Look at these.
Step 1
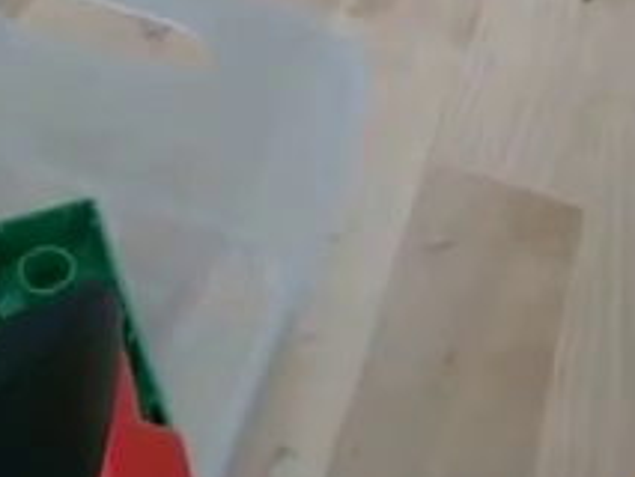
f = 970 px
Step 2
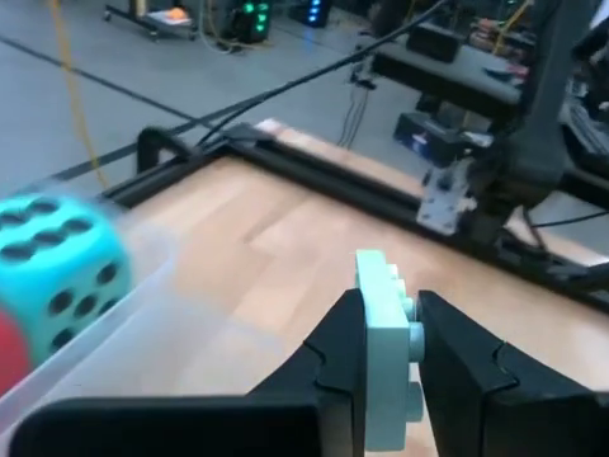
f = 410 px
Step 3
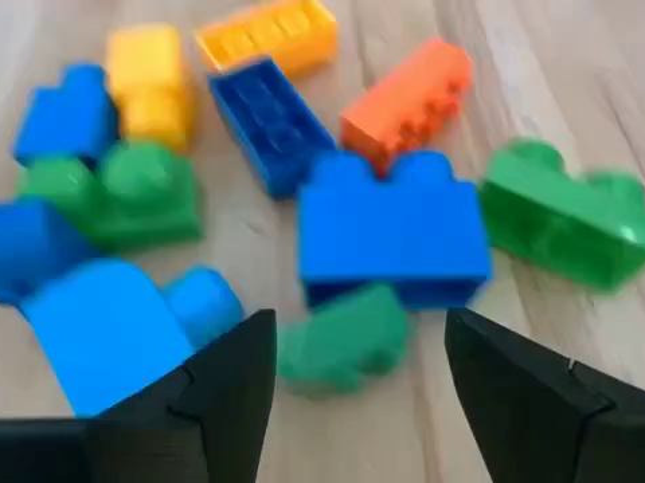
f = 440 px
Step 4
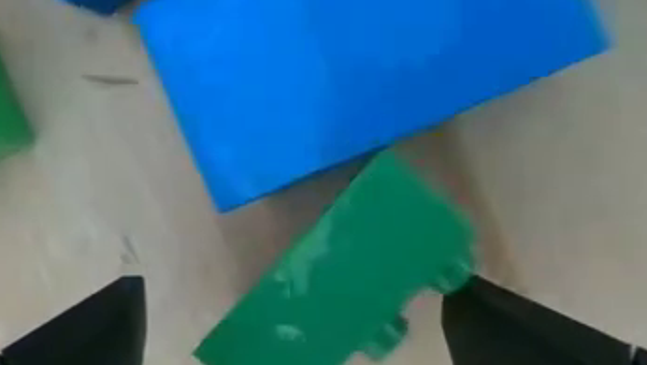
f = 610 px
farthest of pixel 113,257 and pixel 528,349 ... Pixel 113,257
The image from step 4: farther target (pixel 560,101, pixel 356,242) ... Pixel 560,101
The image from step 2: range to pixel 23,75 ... 104.9 inches
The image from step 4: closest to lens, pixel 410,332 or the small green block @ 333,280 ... The small green block @ 333,280
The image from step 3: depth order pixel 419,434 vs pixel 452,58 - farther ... Pixel 452,58
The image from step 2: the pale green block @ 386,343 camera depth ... 3.5 inches
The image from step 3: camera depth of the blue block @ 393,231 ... 6.2 inches
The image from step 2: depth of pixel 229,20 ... 165.8 inches
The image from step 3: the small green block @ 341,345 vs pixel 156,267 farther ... Pixel 156,267
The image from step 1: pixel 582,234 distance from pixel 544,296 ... 1.0 inches
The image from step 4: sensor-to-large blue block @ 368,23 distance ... 4.0 inches
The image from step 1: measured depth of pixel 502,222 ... 11.2 inches
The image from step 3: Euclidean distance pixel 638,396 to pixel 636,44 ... 10.4 inches
